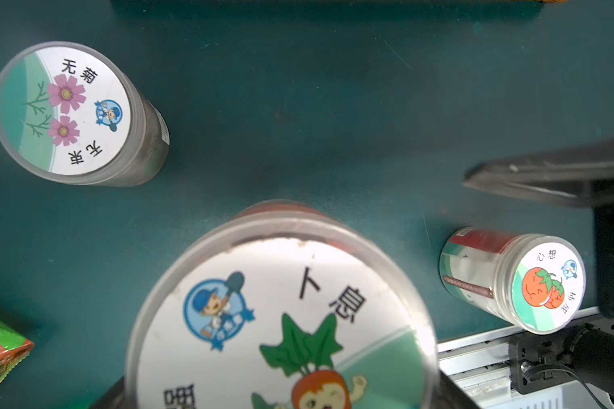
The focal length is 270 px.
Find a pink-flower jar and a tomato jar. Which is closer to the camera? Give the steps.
Pink-flower jar: pixel (79, 127), depth ≈ 17.2 cm
Tomato jar: pixel (518, 275), depth ≈ 23.5 cm
Compare the depths: 17.2 < 23.5
Answer: pink-flower jar
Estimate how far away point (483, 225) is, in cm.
32.6
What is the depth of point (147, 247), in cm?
26.4
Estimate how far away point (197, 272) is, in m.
0.060
